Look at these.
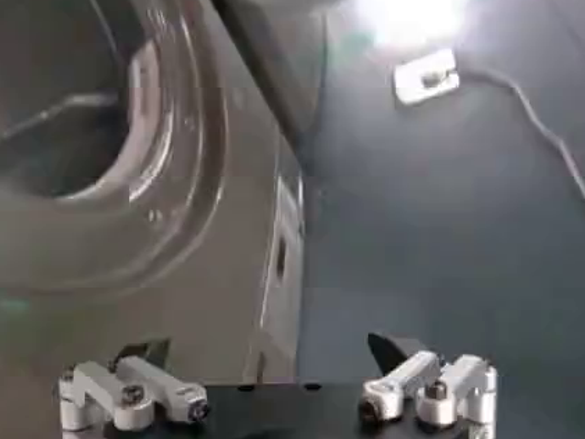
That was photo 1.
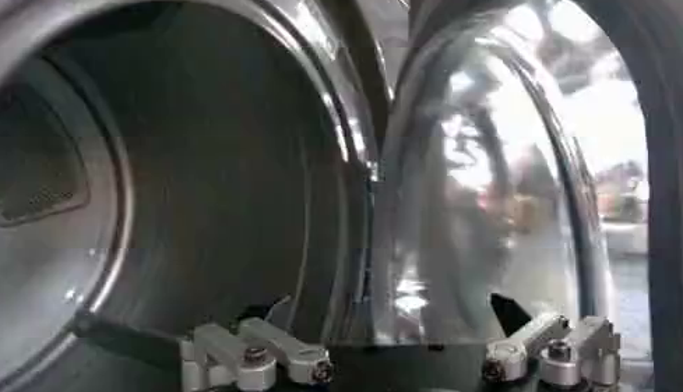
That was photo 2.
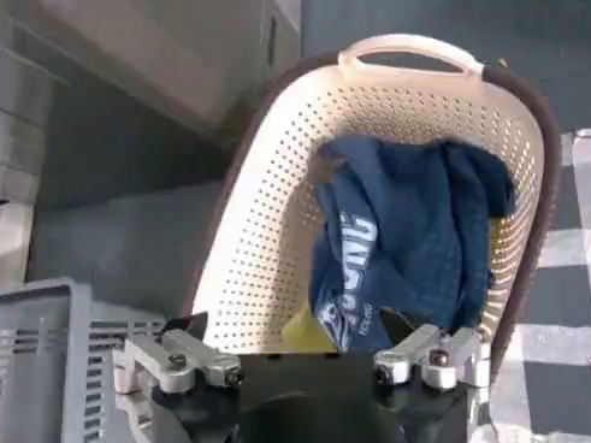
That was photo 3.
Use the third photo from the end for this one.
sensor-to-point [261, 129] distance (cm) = 69.3
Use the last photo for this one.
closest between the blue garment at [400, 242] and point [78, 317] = blue garment at [400, 242]
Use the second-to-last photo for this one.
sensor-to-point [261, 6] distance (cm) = 40.4
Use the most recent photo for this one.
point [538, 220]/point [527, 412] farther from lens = point [527, 412]
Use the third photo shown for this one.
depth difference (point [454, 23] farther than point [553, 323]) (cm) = 13.1
